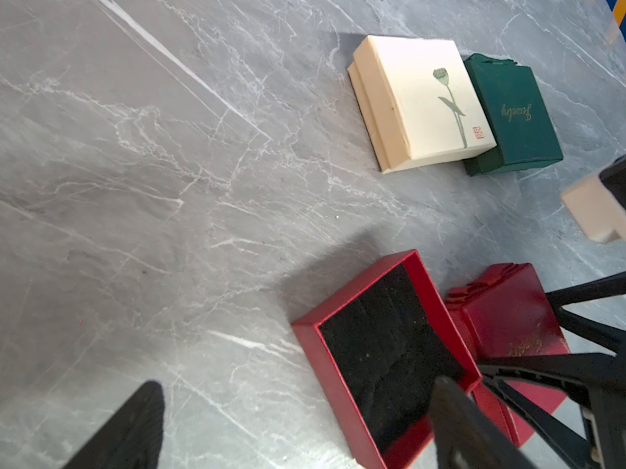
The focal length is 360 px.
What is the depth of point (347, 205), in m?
0.243
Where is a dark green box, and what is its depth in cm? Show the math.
Location: (507, 89)
Endpoints: (503, 60), (514, 170)
Size in pixels = √((514 - 503)² + (170 - 60)²) = 111 px
Actual size ≈ 9.5 cm
Depth = focal length · actual size / size in pixels = 360 · 9.5 / 111 = 30.8 cm
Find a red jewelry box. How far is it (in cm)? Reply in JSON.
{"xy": [503, 316], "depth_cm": 24.4}
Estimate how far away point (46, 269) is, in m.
0.164
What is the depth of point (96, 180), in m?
0.183
